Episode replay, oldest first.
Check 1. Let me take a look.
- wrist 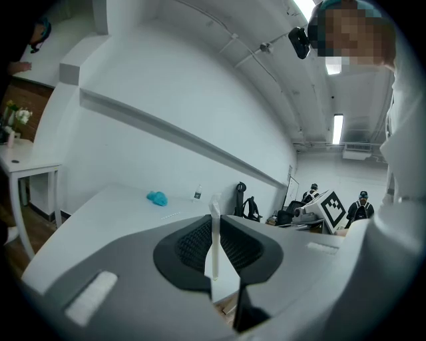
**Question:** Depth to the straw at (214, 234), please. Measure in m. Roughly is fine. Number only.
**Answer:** 0.10

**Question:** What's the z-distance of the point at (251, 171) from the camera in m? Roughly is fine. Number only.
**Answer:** 1.94

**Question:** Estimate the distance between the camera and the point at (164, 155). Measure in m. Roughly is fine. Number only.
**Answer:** 1.07

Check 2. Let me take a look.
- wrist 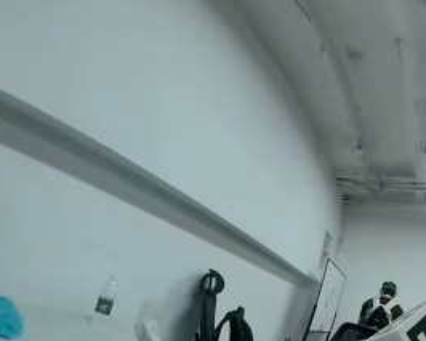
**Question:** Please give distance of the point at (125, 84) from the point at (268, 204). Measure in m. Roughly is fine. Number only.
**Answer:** 1.44

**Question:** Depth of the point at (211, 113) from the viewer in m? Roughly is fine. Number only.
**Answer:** 1.56

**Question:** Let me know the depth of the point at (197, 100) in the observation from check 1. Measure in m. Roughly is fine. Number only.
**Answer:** 1.09

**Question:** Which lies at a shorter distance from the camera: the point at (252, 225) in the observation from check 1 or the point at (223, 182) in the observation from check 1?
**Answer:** point at (252, 225) in the observation from check 1

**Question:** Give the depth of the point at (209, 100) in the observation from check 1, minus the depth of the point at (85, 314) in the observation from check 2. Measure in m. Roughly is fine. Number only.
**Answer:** 0.38

